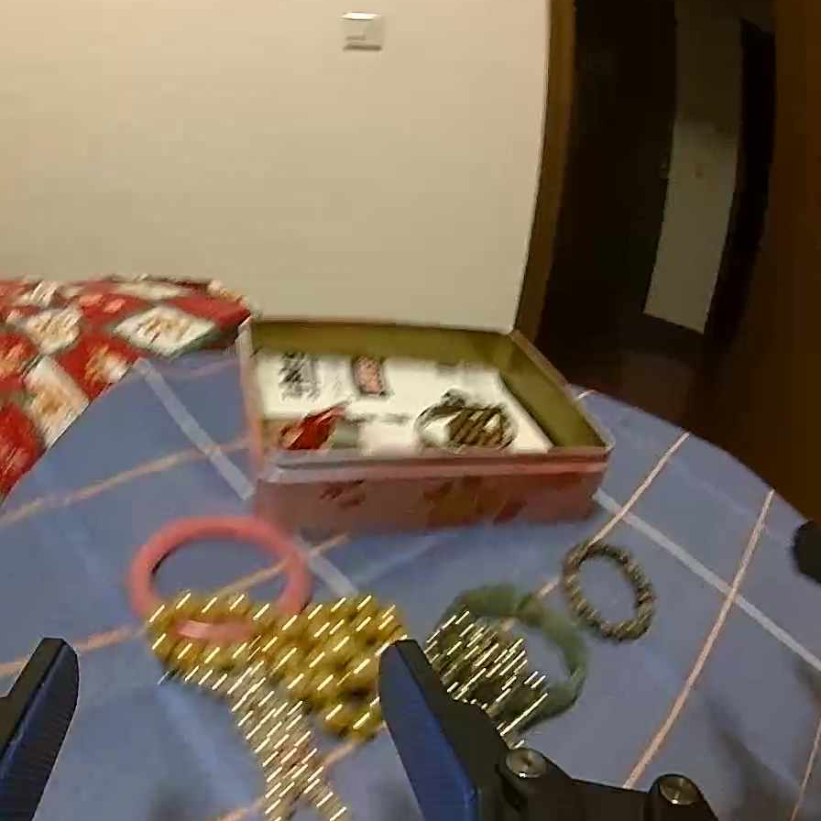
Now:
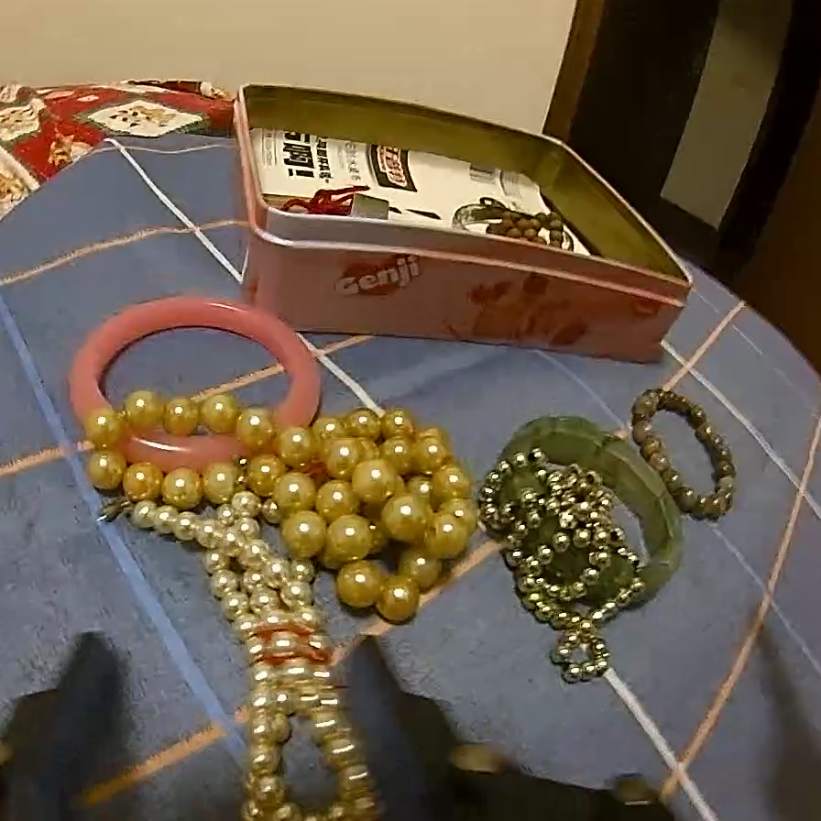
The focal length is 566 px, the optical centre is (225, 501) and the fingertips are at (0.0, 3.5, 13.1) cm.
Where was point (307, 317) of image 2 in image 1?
[299, 526]
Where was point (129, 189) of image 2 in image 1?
[157, 416]
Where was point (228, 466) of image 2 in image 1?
[246, 642]
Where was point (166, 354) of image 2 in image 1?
[196, 559]
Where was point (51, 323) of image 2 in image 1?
[109, 535]
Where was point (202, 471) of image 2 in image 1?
[227, 646]
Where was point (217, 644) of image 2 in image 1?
[241, 759]
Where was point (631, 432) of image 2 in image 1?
[560, 582]
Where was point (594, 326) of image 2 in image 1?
[530, 499]
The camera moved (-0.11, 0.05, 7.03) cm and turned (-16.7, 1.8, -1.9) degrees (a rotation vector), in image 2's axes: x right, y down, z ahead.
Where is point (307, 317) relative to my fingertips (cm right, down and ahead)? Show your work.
In image 1: (299, 526)
Lens distortion: too large to triangulate
Depth ≈ 19.0 cm
Right of the camera ≈ 2.9 cm
Down from the camera ≈ -6.5 cm
From the fingertips = (right, down, depth) − fingertips = (2.9, -6.5, 19.0) − (0.0, 3.5, 13.1) = (2.9, -10.0, 5.9) cm
Between the fingers? no
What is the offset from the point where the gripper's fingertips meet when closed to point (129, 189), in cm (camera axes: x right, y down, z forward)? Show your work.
In image 1: (157, 416)
Lens distortion: too large to triangulate
Depth ≈ 23.8 cm
Right of the camera ≈ -4.6 cm
Down from the camera ≈ -14.9 cm
From the fingertips = (right, down, depth) − fingertips = (-4.6, -14.9, 23.8) − (0.0, 3.5, 13.1) = (-4.6, -18.4, 10.7) cm
Between the fingers? no
